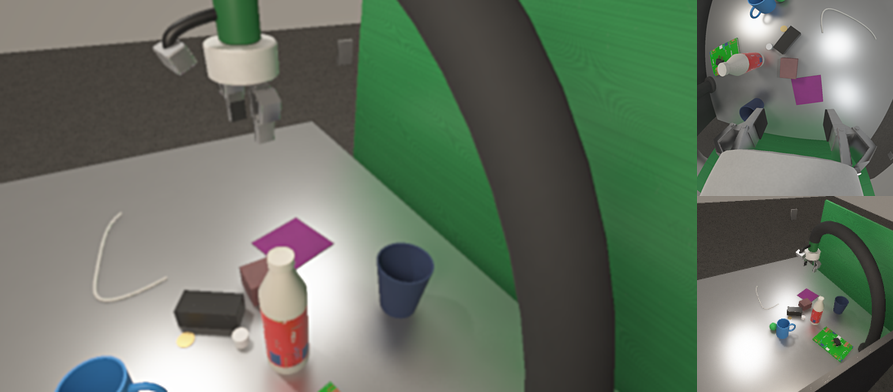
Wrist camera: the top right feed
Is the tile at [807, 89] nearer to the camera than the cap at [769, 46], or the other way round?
Measured from the camera, the closer of the cap at [769, 46] and the tile at [807, 89] is the cap.
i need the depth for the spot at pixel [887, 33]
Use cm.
The distance from the camera to the spot at pixel [887, 33] is 22.8 cm.
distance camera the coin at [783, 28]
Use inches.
In camera coordinates, the coin at [783, 28] has a depth of 11.3 in.
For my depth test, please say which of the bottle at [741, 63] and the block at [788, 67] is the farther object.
Of the pair the bottle at [741, 63] and the block at [788, 67], the one farther out is the block.
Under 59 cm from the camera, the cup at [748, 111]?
Yes.
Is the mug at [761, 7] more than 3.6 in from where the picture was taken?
Yes.
